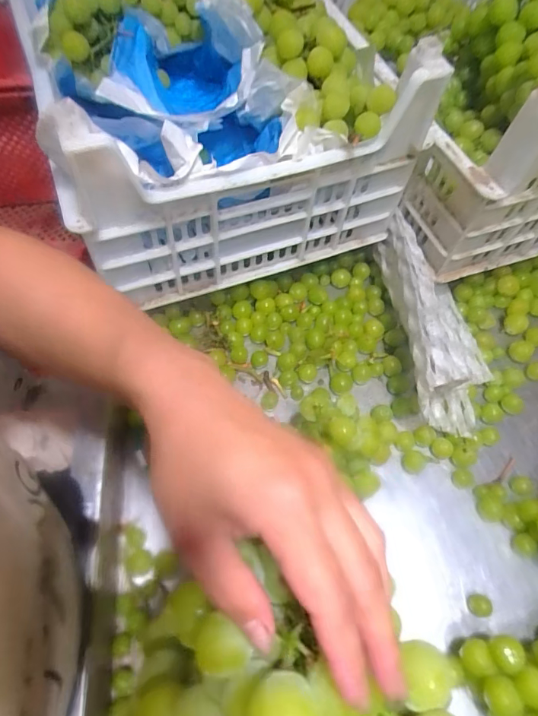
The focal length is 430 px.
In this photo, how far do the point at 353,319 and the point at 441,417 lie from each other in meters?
0.172

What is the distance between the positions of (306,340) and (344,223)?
156 mm

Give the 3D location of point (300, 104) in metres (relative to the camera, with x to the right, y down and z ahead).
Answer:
(0.031, -0.259, 0.432)

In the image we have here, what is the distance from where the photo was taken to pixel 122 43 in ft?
1.850

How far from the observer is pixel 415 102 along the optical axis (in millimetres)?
399

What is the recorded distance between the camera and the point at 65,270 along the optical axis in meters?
0.262

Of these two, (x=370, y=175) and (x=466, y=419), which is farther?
(x=466, y=419)

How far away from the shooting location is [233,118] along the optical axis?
0.527 meters

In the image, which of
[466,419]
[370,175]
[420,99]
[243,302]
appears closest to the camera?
[420,99]

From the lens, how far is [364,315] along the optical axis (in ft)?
2.008

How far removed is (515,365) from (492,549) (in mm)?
242

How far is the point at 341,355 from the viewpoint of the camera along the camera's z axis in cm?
56.6

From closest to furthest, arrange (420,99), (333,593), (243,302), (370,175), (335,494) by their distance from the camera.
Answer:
1. (333,593)
2. (335,494)
3. (420,99)
4. (370,175)
5. (243,302)

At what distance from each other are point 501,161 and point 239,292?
330 mm

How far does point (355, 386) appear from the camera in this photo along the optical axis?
0.566m

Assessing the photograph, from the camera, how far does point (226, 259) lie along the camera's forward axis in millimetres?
498

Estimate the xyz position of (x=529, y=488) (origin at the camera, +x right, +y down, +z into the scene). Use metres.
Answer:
(0.300, 0.149, 0.520)

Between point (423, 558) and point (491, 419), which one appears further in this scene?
point (491, 419)

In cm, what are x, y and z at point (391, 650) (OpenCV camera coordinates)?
(4.9, 11.8, 18.3)

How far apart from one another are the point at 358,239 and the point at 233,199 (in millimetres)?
220

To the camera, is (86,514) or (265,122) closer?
(86,514)

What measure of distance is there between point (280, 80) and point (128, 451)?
458 millimetres

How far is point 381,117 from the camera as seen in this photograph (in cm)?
42.1
